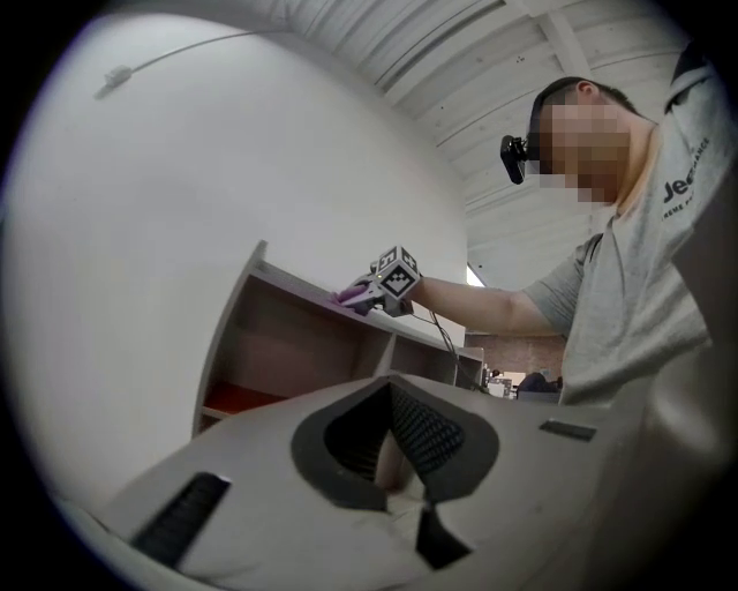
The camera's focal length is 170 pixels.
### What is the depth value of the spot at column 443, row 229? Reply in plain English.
The spot at column 443, row 229 has a depth from the camera of 91.2 cm.

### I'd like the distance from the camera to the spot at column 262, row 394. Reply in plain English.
In this image, the depth of the spot at column 262, row 394 is roughly 29.9 cm.

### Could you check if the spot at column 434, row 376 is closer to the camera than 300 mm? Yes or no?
no

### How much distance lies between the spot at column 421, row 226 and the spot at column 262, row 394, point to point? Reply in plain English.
The estimated distance from the spot at column 262, row 394 to the spot at column 421, row 226 is 84.3 cm.

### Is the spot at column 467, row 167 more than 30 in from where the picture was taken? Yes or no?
yes

